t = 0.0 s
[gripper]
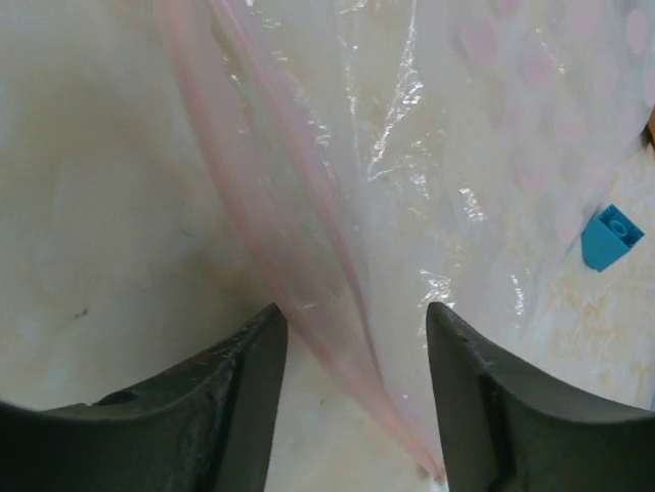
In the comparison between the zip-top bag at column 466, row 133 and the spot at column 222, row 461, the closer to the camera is the spot at column 222, row 461.
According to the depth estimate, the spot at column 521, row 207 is 9.7in from the camera.
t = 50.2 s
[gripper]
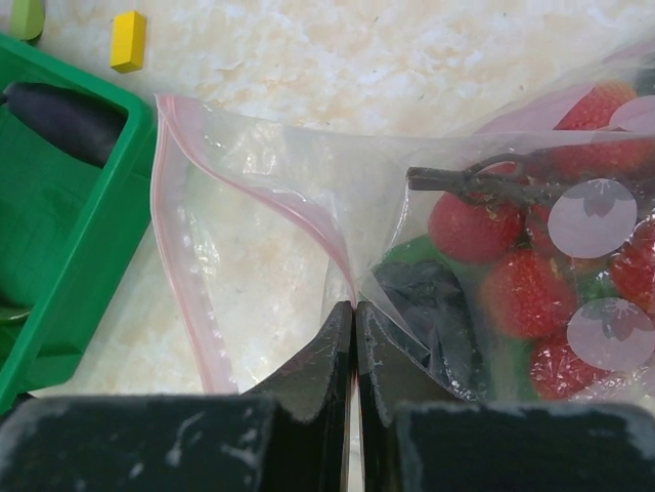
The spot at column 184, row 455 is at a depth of 1.2in.
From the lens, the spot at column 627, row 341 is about 6.0in away.
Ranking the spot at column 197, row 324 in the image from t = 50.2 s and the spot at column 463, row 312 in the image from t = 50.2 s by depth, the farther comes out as the spot at column 197, row 324 in the image from t = 50.2 s.
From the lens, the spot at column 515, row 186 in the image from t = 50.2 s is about 6.9in away.
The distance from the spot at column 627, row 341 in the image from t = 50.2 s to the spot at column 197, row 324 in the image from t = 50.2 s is 10.7in.
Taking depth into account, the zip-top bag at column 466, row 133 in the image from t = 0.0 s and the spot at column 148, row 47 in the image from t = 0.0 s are 5.6in apart.
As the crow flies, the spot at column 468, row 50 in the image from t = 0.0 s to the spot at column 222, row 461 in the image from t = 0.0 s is 7.8in.
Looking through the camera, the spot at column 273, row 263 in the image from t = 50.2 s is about 12.5in away.
